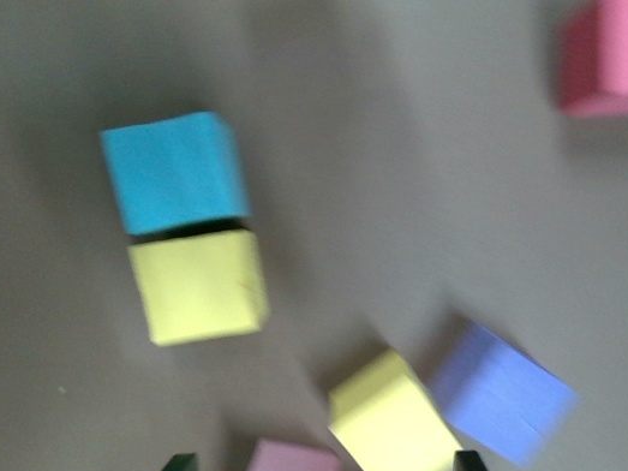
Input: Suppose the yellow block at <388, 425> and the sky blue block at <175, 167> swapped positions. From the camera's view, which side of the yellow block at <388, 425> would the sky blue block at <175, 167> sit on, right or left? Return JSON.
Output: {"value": "right"}
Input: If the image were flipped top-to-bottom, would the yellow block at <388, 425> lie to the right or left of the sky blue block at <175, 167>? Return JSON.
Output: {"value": "right"}
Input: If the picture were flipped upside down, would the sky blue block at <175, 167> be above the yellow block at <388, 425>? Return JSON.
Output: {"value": "no"}
